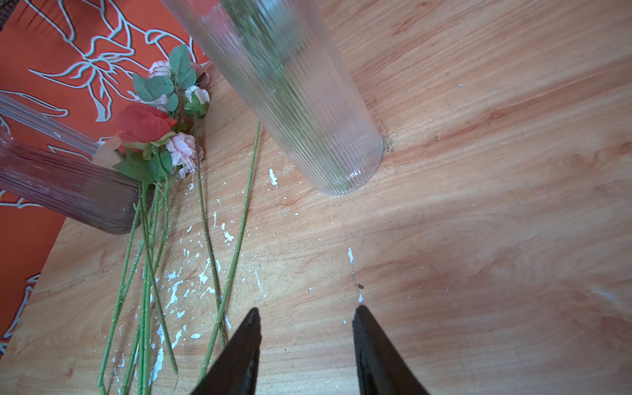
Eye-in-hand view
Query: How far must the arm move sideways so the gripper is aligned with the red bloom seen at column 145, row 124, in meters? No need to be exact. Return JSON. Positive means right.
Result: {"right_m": -0.25}
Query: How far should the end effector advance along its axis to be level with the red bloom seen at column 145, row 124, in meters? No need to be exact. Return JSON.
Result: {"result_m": 0.29}
